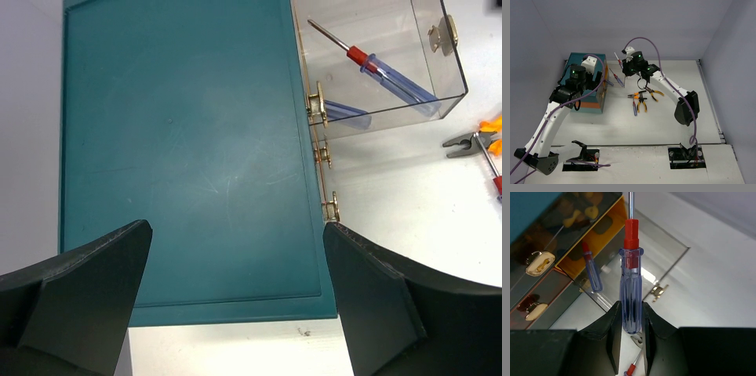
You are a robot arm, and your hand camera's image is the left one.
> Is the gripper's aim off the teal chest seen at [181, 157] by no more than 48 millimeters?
No.
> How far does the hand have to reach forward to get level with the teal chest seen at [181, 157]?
10.1 centimeters.
